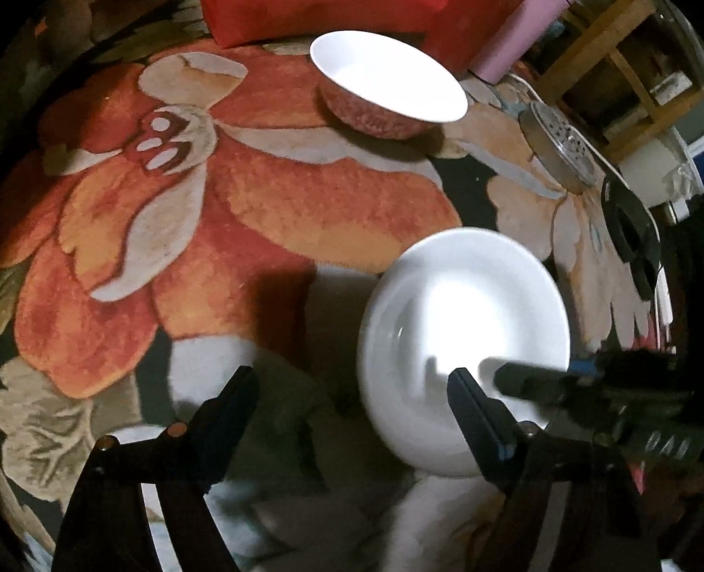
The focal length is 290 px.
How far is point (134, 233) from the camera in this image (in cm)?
12.5

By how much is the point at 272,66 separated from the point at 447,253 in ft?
0.715

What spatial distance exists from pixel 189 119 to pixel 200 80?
0.172 feet

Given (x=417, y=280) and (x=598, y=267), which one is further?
(x=598, y=267)

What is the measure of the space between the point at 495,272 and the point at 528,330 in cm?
3.7

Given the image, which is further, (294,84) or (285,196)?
(294,84)

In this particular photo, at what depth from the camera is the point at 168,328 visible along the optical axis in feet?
0.394

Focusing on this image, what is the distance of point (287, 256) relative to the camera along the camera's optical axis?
0.148m

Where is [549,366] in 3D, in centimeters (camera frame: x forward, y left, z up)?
(12.0, -10.3, -4.2)

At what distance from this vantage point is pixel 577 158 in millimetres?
249

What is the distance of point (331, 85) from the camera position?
0.136 m

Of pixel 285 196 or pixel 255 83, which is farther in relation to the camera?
pixel 255 83

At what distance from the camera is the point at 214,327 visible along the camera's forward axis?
0.419ft

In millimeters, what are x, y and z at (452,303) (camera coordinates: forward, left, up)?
(144, -52, -9)

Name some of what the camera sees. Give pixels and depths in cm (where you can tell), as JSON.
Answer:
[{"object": "flowered rug", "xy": [273, 209], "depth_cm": 15.3}, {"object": "perforated metal lid", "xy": [559, 146], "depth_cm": 23.9}, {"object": "carried bowl", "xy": [464, 348], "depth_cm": 14.7}, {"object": "pink bottle", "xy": [520, 37]}]

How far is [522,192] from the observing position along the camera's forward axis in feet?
0.765

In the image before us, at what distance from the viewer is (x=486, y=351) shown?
0.145 meters

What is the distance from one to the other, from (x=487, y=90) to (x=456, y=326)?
34.1cm
